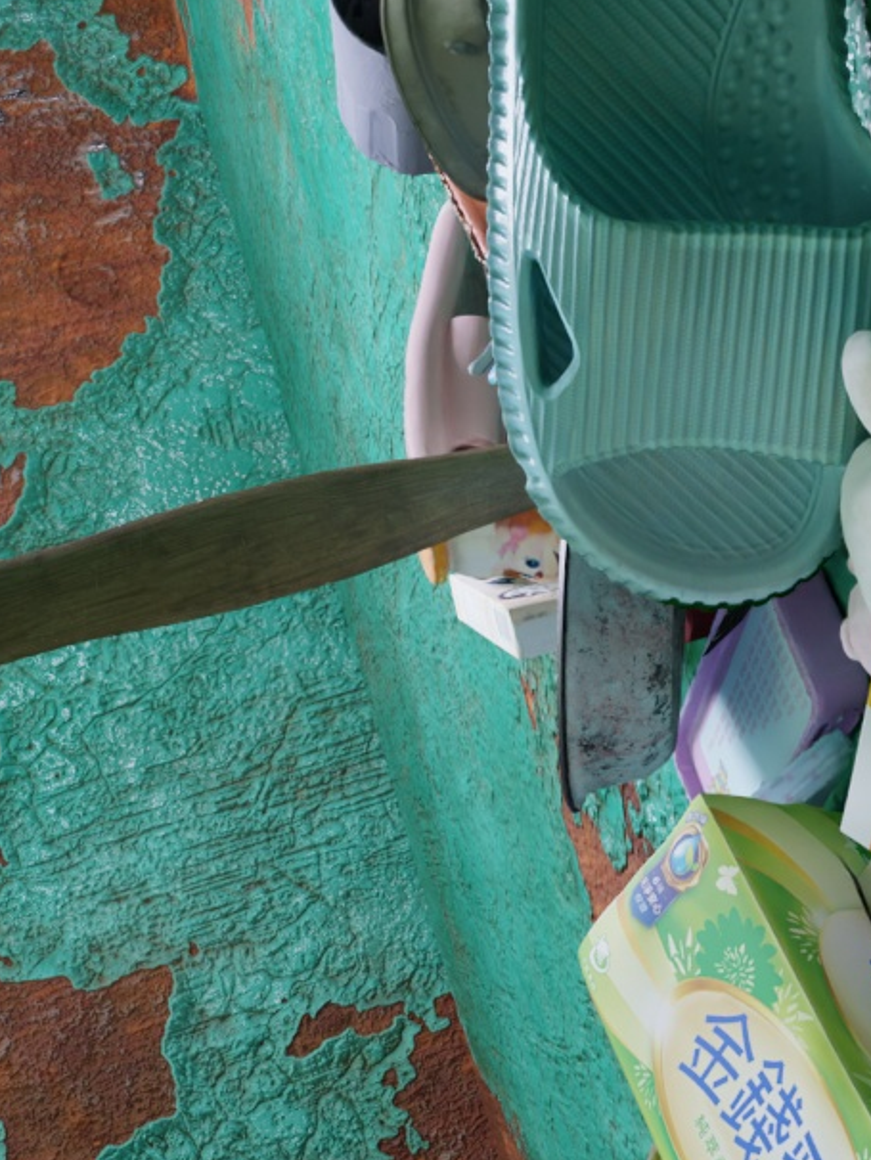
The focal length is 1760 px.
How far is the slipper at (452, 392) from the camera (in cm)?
88.1
